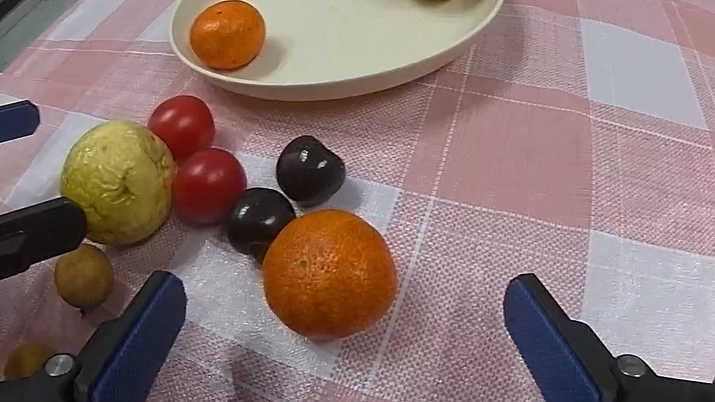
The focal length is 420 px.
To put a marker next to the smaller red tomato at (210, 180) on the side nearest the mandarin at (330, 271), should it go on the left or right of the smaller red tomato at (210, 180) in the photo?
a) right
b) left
a)
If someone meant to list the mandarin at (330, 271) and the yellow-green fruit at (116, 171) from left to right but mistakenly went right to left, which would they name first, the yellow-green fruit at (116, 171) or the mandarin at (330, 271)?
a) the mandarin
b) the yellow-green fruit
a)
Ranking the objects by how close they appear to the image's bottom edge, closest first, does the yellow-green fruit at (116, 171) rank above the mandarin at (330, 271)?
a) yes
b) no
b)
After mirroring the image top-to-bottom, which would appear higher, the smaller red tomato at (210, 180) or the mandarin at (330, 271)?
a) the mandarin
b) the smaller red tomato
a)
